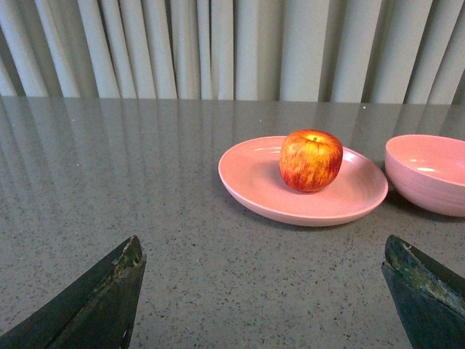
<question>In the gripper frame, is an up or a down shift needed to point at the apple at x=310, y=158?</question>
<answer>down</answer>
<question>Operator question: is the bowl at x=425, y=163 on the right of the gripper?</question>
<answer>Yes</answer>
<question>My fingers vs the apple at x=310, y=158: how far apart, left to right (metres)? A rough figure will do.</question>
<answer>0.07 to the right</answer>
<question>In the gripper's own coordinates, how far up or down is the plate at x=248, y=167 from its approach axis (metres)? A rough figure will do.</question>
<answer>0.11 down</answer>
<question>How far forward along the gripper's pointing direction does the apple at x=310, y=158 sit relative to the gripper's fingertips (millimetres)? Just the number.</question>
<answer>193</answer>
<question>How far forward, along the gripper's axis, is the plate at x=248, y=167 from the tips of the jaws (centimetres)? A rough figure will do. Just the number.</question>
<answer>26</answer>
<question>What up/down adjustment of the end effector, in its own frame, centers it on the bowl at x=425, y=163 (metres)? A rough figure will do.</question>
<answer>0.10 down</answer>
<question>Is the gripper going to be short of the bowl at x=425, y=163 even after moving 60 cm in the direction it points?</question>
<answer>No</answer>
